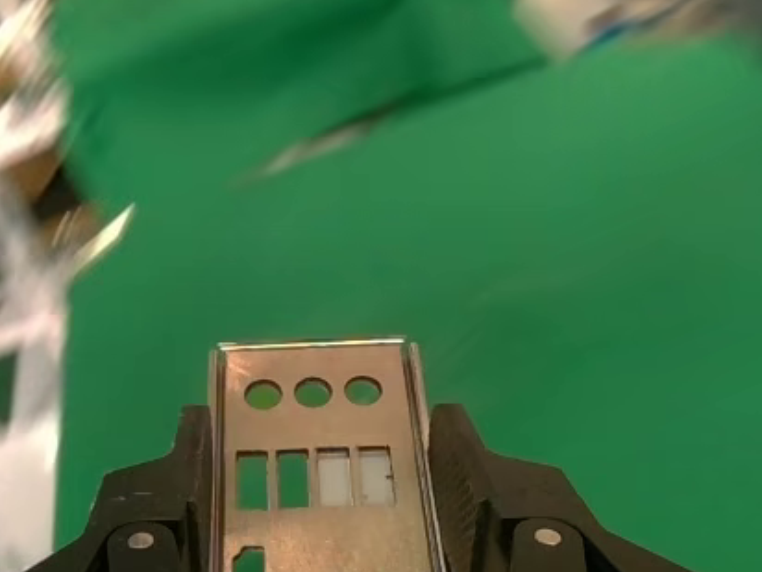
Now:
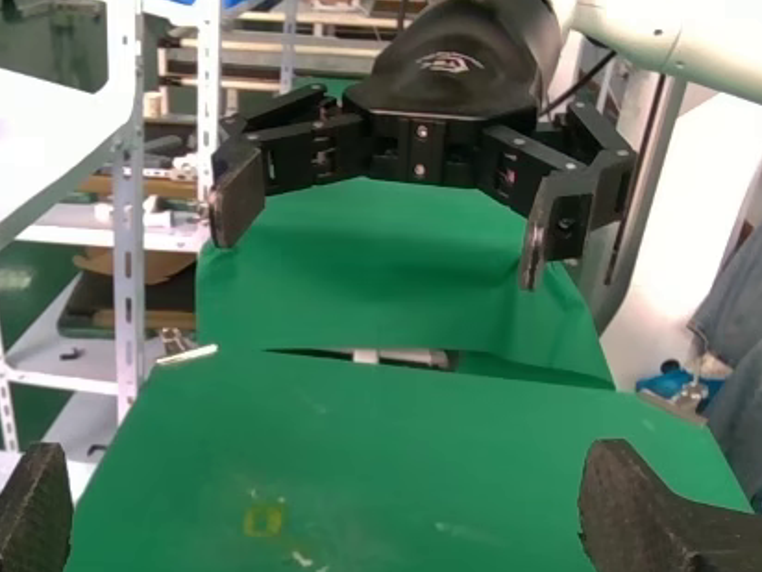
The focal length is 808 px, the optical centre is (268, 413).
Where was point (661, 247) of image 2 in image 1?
out of view
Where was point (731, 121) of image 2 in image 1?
out of view
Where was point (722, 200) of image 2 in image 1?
out of view
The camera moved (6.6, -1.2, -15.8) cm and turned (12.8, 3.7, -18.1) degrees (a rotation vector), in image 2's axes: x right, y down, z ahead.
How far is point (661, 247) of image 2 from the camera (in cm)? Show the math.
Match in image 1: out of view, so can't triangulate
Estimated depth ≈ 174.9 cm
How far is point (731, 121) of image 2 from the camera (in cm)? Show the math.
Match in image 1: out of view, so can't triangulate
Estimated depth ≈ 157.5 cm
